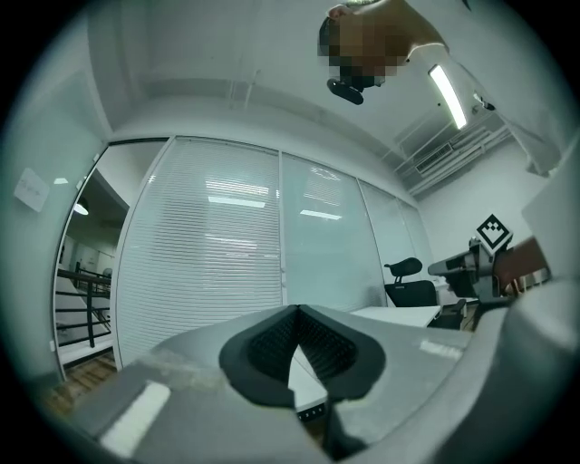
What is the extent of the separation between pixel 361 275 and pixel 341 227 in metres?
0.473

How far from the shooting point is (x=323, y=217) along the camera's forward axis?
1173 mm

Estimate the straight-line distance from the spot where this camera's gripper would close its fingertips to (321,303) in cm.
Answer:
93.1

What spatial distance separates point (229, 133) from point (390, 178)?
2.605m

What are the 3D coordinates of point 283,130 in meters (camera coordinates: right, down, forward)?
(-0.115, -1.257, 1.408)

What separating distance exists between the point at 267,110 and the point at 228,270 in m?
2.039

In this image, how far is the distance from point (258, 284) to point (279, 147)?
51.08 inches

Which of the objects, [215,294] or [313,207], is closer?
[215,294]

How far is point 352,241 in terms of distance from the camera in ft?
3.977

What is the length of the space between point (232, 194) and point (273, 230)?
40.7 cm

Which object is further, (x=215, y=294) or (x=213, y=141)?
(x=213, y=141)

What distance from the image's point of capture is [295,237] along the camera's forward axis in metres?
1.008

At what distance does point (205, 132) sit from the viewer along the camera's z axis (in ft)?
3.274

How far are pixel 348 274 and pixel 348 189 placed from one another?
948 millimetres

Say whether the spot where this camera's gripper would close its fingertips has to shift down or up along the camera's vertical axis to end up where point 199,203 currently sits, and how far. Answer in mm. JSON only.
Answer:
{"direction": "up", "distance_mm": 266}

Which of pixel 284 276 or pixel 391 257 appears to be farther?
pixel 391 257

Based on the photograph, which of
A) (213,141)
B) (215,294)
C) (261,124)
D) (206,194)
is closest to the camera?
(215,294)

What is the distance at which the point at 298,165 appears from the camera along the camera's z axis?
4.243ft

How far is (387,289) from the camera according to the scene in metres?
1.058

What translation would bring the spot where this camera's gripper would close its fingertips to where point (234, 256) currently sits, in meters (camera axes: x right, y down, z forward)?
(-0.369, 0.086, 0.692)

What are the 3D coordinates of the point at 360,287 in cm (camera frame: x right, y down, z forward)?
(58.6, 46.4, 107.8)

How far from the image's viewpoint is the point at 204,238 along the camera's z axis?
763mm

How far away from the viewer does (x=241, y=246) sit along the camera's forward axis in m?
0.839

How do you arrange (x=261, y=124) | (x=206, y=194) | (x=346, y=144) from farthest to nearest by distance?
(x=346, y=144) > (x=261, y=124) > (x=206, y=194)

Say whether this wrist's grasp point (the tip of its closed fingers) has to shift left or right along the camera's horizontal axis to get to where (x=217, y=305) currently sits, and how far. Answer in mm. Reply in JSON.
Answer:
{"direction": "left", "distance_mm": 430}

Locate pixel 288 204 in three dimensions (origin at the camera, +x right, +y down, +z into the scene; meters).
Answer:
(-0.033, -0.243, 1.084)

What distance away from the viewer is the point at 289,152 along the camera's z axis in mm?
1277
